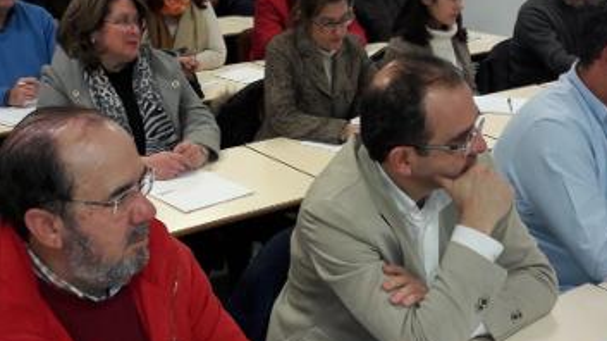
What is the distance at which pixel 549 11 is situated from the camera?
4.73 m

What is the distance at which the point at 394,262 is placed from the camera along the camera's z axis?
1693mm

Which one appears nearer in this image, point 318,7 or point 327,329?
point 327,329

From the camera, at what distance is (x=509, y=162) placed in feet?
7.14

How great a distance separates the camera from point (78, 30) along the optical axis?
2908mm

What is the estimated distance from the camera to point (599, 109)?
2.16m

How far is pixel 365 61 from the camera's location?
358cm

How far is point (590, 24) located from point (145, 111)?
162 centimetres

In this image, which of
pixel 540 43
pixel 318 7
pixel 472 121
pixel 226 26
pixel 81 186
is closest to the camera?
pixel 81 186

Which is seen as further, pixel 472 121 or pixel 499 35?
pixel 499 35

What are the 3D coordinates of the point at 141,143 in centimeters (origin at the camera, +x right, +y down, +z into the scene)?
(-60, -10, 309)

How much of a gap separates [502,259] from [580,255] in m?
0.32

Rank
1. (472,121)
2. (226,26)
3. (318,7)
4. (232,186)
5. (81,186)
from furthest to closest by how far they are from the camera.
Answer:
(226,26)
(318,7)
(232,186)
(472,121)
(81,186)

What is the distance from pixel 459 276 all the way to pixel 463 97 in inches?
13.5

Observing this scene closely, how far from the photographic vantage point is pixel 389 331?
1.54 m

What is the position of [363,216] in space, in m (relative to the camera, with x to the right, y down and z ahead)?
(0.12, 0.09, 1.65)

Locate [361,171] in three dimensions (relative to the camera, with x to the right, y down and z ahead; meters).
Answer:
(0.12, 0.00, 1.68)

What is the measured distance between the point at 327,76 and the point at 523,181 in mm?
1435

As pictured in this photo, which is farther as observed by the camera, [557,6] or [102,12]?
[557,6]

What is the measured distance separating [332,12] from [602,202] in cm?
158

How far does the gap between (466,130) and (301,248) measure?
41cm

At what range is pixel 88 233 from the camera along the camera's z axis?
1319 millimetres

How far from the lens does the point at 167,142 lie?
3119mm
